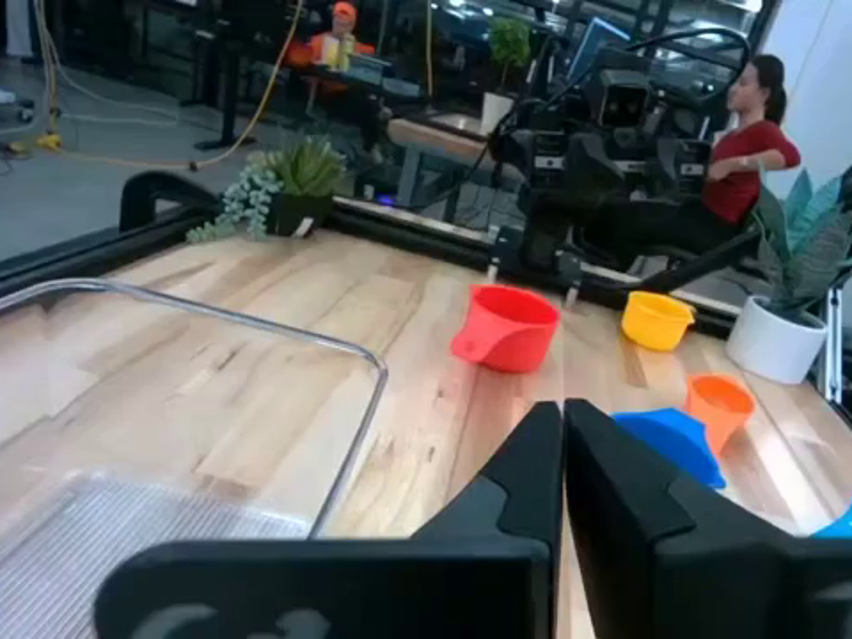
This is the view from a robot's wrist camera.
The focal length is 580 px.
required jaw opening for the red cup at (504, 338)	3.1 in
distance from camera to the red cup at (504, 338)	19.7 in
